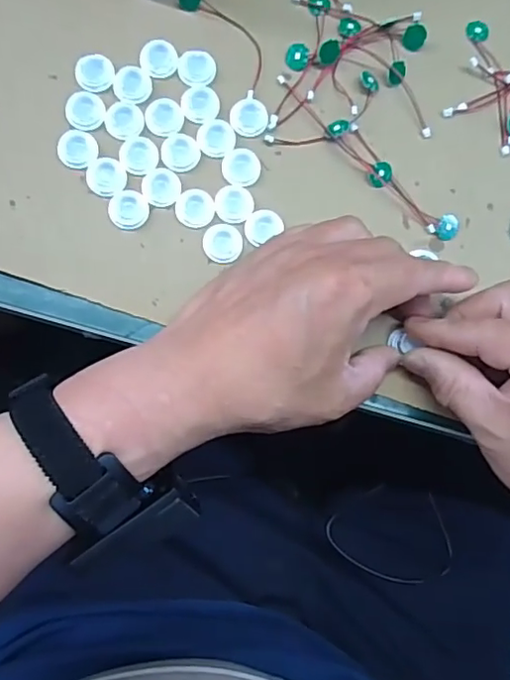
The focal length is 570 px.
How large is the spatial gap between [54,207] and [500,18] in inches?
12.14

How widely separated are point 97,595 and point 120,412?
0.22m

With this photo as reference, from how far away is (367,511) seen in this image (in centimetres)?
48.5

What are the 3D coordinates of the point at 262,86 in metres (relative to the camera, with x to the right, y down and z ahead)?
(0.004, -0.154, 0.355)

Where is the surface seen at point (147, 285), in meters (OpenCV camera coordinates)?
(-0.063, -0.031, 0.328)

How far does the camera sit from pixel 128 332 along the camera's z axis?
0.32m

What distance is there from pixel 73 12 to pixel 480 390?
32.1 centimetres

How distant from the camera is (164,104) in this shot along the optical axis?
0.34 m

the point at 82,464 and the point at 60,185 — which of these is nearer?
the point at 82,464

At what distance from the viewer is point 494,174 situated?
14.51 inches

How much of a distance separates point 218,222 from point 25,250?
0.370 ft

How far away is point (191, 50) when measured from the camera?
351 mm

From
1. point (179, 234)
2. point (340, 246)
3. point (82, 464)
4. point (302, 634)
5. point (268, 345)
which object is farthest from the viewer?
point (302, 634)

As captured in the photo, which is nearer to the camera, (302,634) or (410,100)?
(410,100)

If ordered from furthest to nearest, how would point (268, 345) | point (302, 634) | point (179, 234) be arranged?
point (302, 634)
point (179, 234)
point (268, 345)

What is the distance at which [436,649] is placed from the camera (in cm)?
41.7

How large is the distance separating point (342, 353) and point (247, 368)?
0.05 meters

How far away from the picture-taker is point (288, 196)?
0.35m

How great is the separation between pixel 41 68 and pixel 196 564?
0.35 meters

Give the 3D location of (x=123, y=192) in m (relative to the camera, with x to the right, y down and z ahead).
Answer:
(-0.078, -0.086, 0.332)

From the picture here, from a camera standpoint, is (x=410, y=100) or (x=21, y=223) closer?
(x=21, y=223)

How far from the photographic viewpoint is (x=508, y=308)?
12.06 inches

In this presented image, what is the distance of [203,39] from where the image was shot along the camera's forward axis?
35.5 cm
